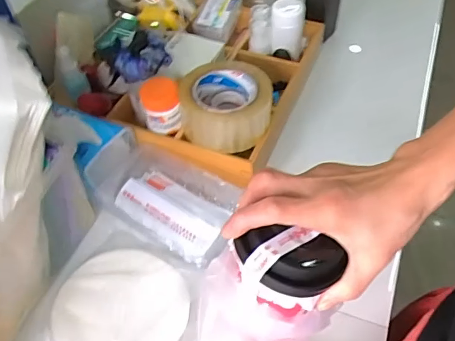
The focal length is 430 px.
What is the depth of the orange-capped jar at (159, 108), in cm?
57.0
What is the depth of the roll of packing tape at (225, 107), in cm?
57.5
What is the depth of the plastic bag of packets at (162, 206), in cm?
54.9
